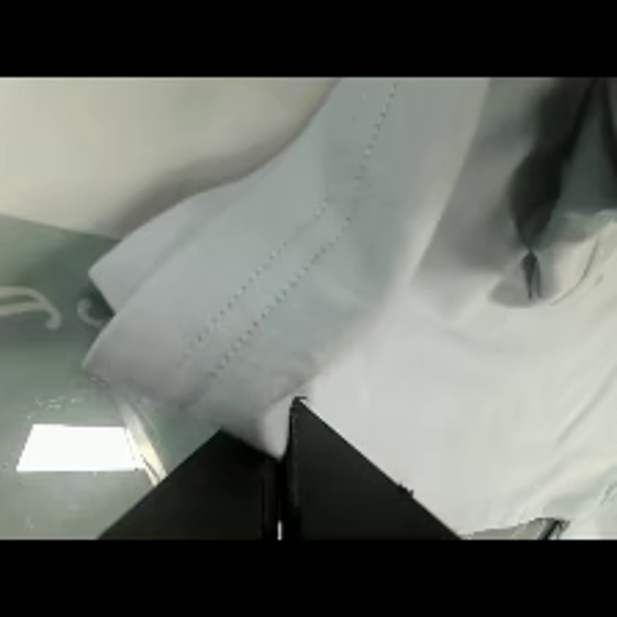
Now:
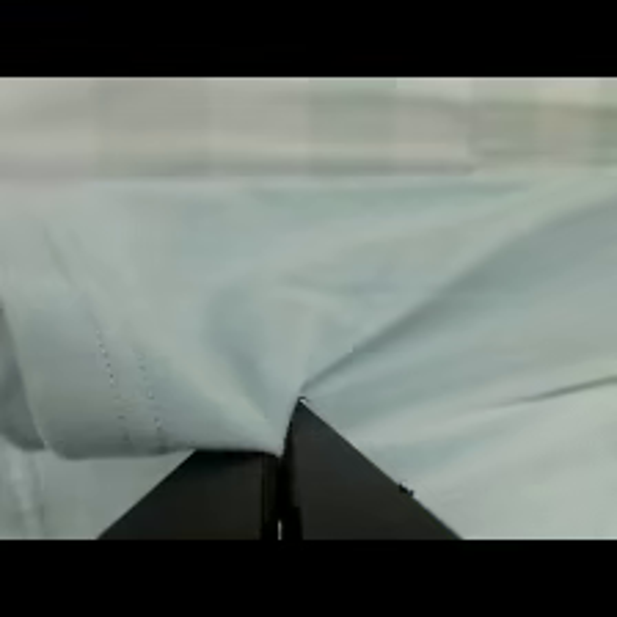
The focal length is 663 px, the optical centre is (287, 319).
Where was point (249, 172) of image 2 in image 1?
out of view
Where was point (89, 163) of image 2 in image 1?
out of view
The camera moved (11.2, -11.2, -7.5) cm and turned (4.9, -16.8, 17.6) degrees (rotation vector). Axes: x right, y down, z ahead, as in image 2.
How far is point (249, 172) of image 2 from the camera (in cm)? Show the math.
Match in image 1: out of view, so can't triangulate
Depth by eye ≈ 24.0 cm
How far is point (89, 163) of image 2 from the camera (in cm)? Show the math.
Match in image 1: out of view, so can't triangulate
Depth by eye ≈ 21.4 cm
